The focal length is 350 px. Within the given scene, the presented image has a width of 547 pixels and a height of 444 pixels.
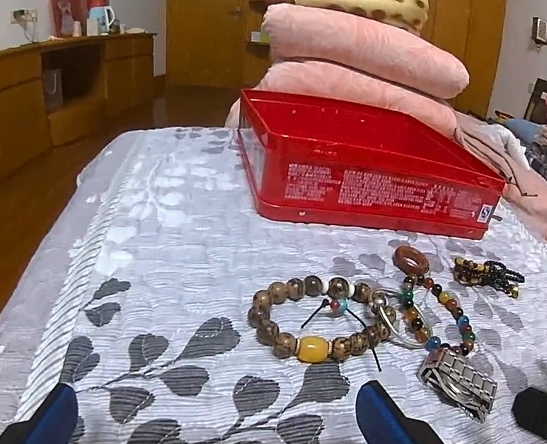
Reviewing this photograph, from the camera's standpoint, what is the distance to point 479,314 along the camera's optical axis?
8.50 inches

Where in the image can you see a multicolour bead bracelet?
(451, 304)

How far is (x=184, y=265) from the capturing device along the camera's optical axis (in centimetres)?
20.7

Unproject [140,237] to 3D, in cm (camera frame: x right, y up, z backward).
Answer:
(-9.2, -0.9, -22.8)

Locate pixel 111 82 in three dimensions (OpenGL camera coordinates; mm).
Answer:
(-1029, 984, -2029)

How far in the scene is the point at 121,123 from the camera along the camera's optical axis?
2133 mm

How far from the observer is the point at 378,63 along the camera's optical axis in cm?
93.7

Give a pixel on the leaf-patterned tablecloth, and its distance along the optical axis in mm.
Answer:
(195,250), 223 mm

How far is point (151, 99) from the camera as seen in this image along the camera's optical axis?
2713mm

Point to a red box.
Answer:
(369, 182)

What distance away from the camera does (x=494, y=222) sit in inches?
14.56

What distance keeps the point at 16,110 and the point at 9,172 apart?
0.310 metres

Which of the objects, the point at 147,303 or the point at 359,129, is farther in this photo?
the point at 359,129

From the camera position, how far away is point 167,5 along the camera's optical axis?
3347 millimetres

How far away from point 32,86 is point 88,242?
5.481ft

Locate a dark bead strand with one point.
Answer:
[488,269]

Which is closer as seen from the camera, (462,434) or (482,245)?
(462,434)

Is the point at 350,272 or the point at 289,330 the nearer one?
the point at 289,330

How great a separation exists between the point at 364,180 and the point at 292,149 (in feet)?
0.208

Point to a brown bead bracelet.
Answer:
[311,348]

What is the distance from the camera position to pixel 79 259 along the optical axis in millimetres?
197

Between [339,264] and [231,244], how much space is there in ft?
0.246

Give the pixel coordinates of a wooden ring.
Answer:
[401,261]
